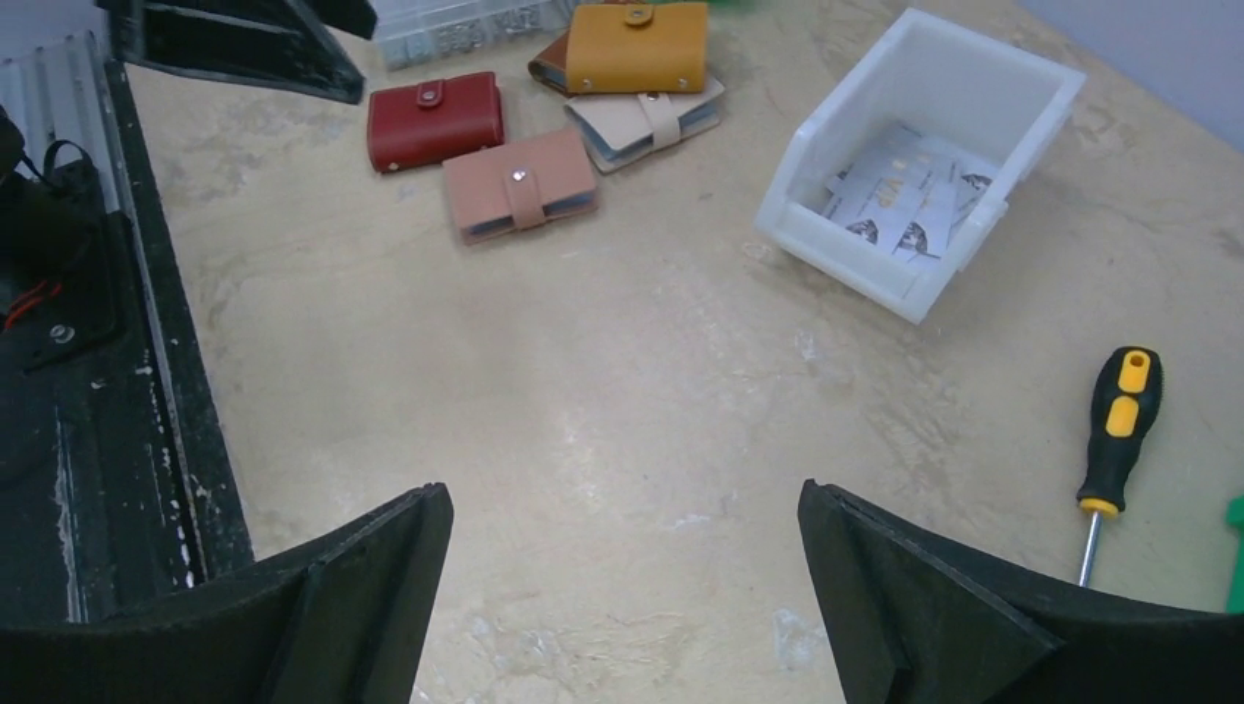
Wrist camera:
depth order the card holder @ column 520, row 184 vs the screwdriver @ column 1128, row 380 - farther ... The card holder.
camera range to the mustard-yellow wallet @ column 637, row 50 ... 47.5 centimetres.
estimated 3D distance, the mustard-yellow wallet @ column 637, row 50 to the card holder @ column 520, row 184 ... 13.7 centimetres.
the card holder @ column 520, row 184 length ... 10.5 centimetres.
